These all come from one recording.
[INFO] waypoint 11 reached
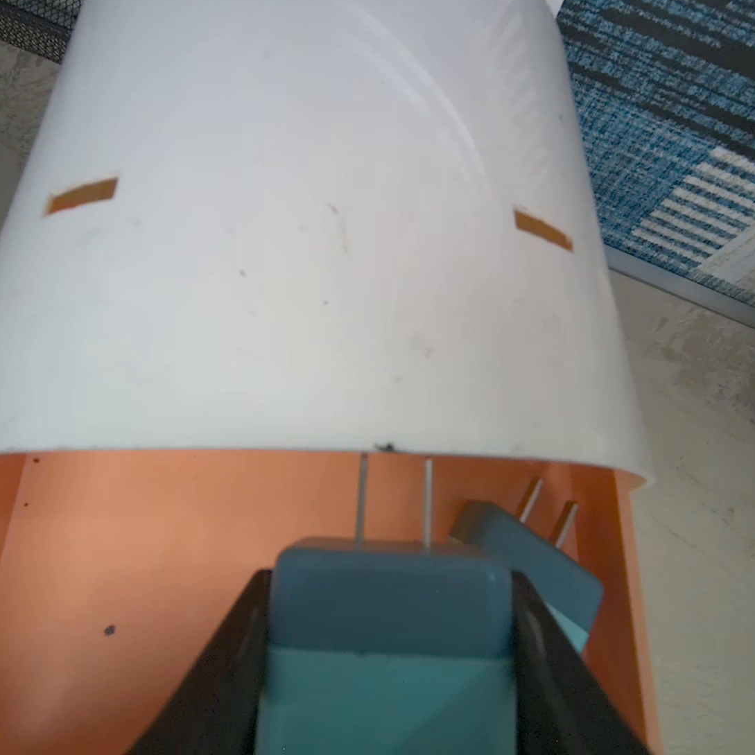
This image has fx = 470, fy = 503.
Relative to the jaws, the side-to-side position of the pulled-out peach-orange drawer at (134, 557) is 3.2 in to the left.
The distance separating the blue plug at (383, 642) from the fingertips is 0.6 in.
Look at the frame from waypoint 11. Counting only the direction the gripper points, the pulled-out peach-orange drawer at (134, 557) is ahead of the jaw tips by 1.5 in.
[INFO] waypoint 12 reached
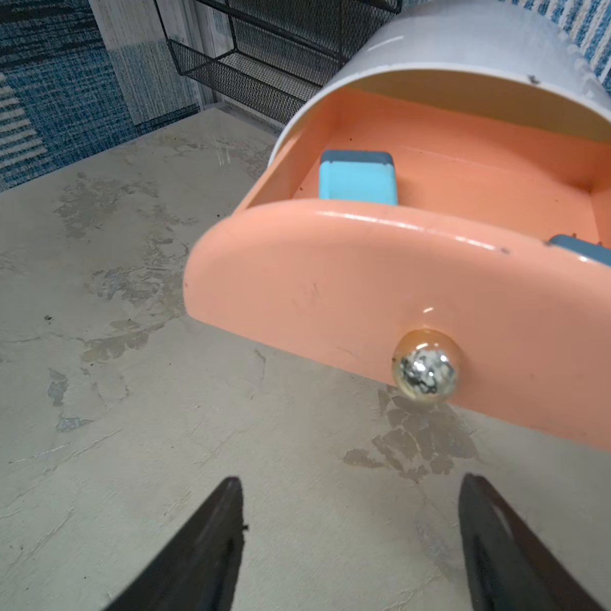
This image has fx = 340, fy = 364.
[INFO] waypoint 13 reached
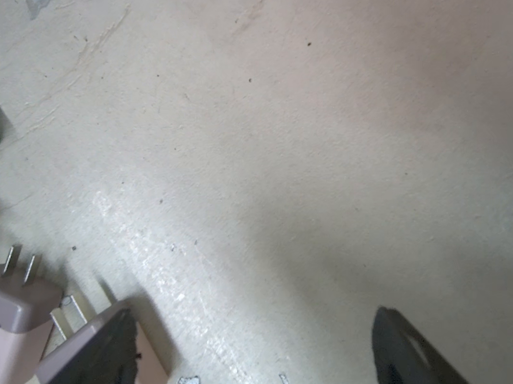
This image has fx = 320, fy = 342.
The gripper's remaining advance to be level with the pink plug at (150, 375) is 1.2 in.
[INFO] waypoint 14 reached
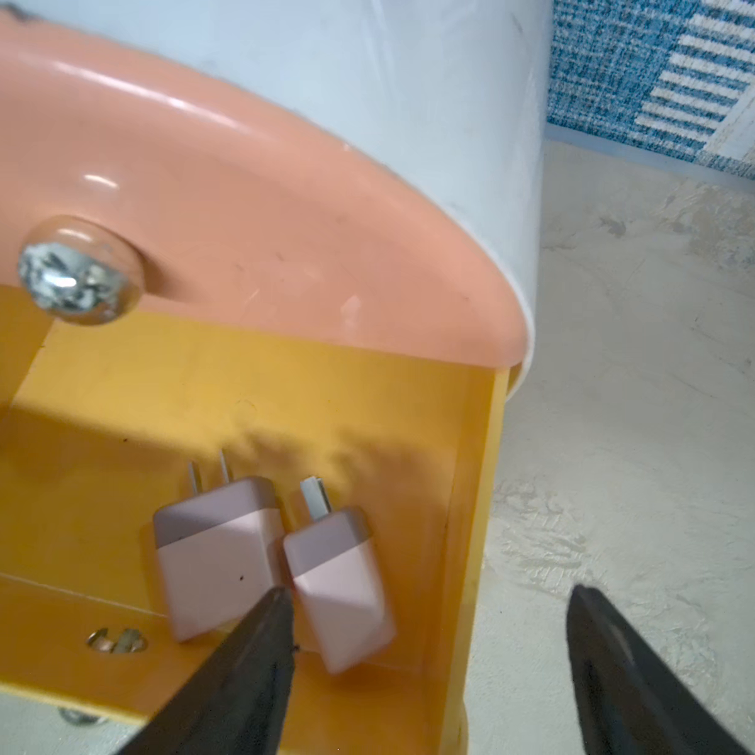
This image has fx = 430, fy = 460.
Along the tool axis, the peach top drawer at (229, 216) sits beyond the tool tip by 1.0 in.
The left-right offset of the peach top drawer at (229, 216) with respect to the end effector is 1.6 in to the left.
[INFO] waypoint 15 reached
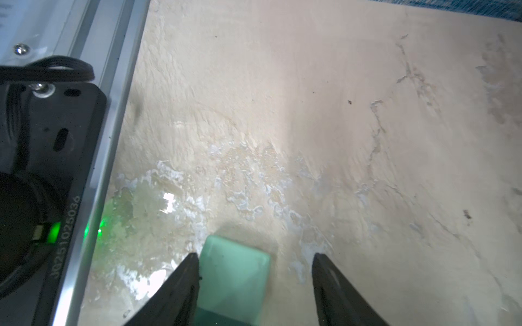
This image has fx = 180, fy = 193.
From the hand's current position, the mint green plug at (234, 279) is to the left.
